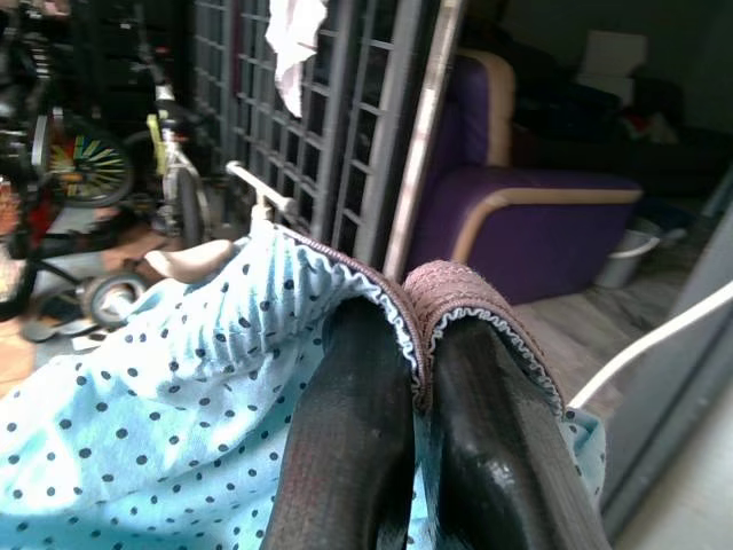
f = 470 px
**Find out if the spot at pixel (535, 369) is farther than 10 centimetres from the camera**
No

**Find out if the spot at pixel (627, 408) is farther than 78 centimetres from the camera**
No

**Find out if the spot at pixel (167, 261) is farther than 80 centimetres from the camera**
Yes

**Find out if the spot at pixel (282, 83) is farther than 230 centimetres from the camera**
No

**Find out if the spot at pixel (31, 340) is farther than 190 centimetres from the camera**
No

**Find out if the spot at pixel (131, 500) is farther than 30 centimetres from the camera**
No

